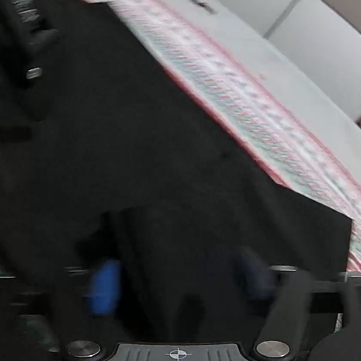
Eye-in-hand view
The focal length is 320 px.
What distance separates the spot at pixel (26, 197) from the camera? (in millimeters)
157

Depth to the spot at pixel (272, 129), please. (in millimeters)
436

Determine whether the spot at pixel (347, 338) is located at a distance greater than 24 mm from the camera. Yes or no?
yes

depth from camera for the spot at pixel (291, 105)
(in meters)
0.618

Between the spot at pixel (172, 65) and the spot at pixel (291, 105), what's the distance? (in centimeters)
33.1

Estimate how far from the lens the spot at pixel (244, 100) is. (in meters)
0.450

